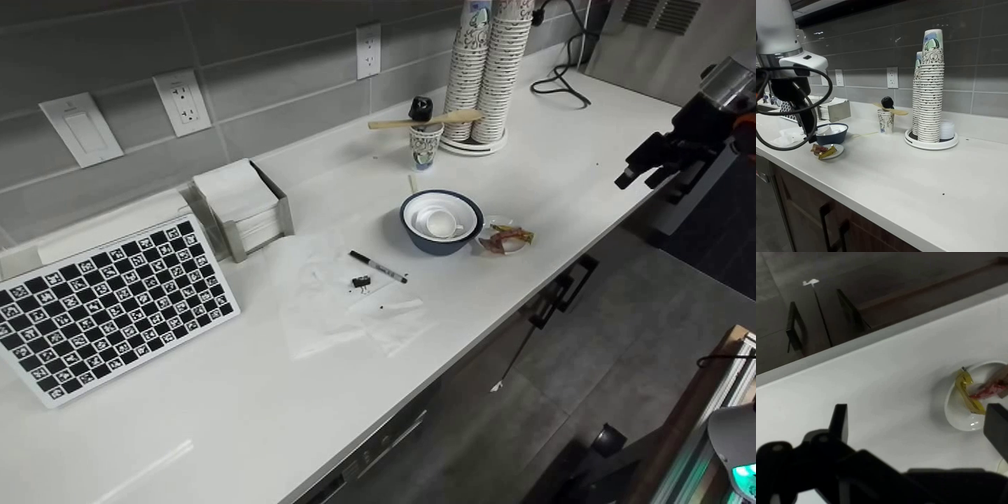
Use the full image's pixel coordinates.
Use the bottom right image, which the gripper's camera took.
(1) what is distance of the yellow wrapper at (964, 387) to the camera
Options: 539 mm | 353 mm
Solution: 353 mm
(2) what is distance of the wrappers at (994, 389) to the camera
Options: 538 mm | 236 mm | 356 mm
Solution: 356 mm
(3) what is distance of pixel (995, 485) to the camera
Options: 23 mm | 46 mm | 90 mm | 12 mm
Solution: 90 mm
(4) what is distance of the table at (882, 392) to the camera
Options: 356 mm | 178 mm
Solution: 356 mm
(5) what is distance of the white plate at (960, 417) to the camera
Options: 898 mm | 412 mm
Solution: 412 mm
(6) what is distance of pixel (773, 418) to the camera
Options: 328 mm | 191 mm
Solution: 328 mm
